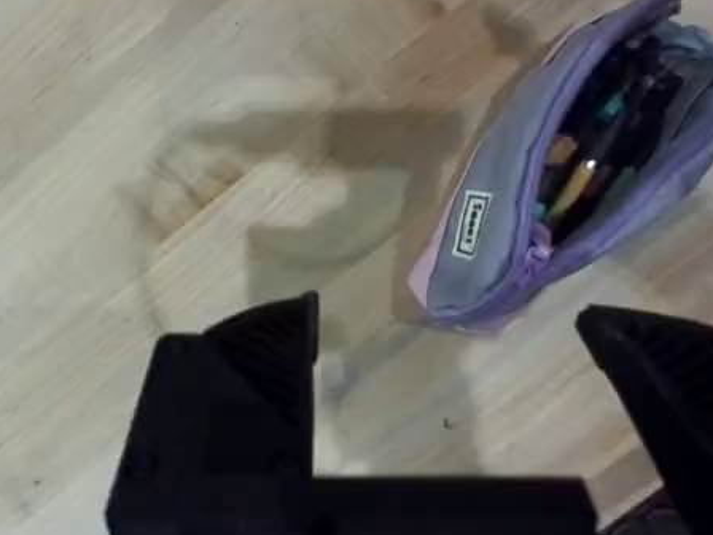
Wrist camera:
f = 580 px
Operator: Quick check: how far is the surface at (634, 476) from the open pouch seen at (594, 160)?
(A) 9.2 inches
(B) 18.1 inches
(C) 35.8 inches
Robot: (A)
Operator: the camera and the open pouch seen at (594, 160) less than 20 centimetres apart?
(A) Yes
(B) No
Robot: (B)
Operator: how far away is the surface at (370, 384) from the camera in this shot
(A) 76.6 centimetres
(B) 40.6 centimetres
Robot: (B)
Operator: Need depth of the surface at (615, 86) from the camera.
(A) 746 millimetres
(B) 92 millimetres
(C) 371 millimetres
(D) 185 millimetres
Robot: (C)
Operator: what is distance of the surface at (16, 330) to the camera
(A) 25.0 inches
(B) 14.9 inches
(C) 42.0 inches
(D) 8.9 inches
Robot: (B)
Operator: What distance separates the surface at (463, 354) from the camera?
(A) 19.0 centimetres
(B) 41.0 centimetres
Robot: (B)
